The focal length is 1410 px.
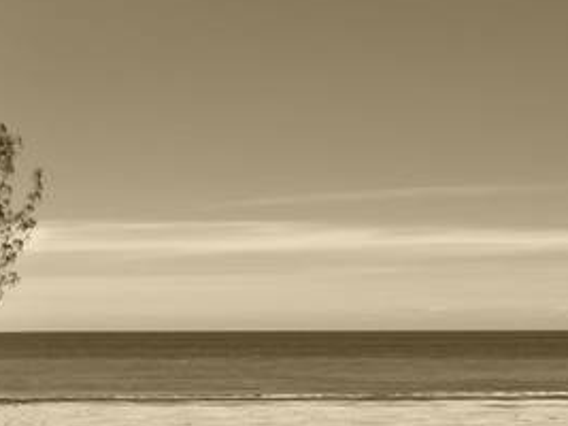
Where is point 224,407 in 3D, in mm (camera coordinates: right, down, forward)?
(-1494, 4871, 35323)

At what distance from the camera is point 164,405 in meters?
36.7

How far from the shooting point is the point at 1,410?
1372 inches

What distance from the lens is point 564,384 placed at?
75199 mm

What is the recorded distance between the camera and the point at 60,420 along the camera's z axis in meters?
30.7

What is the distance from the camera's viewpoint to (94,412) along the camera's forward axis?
110 ft

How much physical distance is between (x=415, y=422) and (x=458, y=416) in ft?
7.30

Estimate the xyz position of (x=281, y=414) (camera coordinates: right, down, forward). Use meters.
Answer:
(-0.05, 4.65, 32.72)

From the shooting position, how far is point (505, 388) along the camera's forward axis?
69968 millimetres

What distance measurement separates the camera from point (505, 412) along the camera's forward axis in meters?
33.4

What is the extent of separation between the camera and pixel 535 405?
35709 millimetres

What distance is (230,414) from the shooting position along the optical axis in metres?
32.8

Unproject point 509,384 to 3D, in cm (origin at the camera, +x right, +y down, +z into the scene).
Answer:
(1210, 921, 7653)
